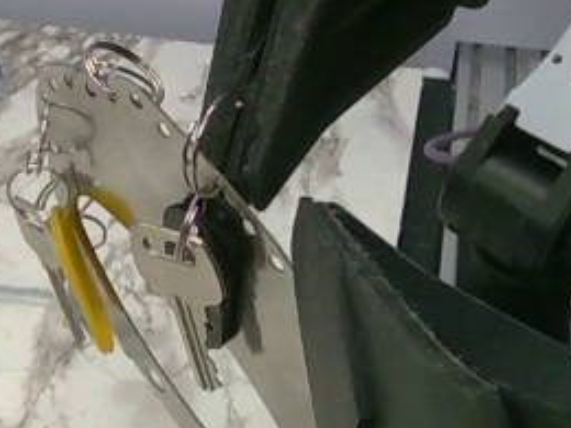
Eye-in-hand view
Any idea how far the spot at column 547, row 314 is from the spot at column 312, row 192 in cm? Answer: 19.9
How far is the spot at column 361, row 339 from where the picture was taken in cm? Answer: 11.6
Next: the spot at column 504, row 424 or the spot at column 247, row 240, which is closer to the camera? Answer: spot at column 504, row 424
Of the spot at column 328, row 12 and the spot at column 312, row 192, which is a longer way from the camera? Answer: spot at column 312, row 192
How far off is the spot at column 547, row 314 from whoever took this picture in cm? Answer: 54.5
